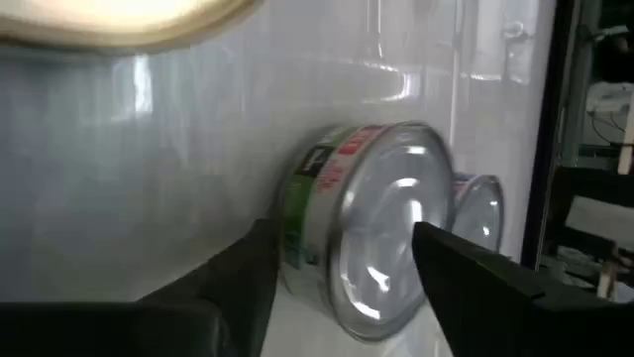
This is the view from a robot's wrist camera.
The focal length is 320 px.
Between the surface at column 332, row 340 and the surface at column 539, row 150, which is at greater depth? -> surface at column 539, row 150
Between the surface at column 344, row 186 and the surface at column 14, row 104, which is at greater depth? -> surface at column 344, row 186
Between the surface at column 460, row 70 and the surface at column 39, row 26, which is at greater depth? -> surface at column 460, row 70
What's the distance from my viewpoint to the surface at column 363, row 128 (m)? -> 0.115
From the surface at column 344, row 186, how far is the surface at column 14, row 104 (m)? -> 0.081
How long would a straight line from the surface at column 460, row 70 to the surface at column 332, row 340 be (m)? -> 0.189
